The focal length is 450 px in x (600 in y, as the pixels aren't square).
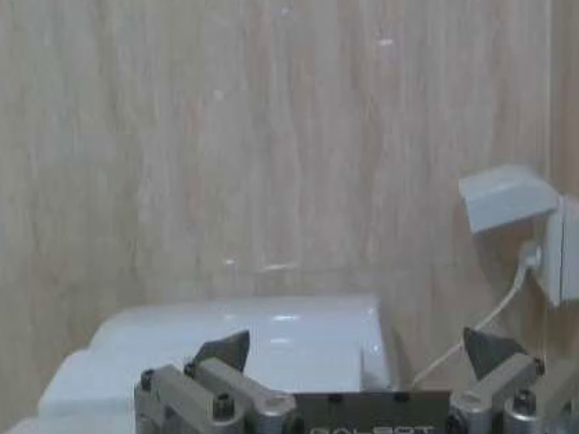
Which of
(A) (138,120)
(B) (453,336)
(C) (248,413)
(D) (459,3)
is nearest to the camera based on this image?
(C) (248,413)

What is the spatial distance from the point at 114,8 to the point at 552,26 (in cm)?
67.9

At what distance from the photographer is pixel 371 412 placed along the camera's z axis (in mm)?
145

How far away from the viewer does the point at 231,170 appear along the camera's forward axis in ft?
2.456

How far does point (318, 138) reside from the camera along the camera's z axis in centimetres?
71.1

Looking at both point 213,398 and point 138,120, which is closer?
point 213,398

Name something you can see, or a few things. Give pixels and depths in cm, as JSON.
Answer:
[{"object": "back wall", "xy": [296, 118], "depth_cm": 71.3}]

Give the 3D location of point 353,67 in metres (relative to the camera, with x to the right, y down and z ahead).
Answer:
(0.099, -0.173, 0.683)

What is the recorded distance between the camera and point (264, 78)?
0.715 metres

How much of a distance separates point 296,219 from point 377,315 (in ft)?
0.682

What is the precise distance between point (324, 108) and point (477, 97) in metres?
0.235

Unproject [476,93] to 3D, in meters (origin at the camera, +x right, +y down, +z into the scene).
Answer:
(0.282, -0.141, 0.649)

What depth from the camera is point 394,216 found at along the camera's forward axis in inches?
27.59

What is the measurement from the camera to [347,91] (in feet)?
2.266

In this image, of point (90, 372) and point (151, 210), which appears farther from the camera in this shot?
point (151, 210)

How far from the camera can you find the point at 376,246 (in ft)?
2.341

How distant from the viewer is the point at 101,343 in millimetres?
645

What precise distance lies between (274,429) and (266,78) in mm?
616
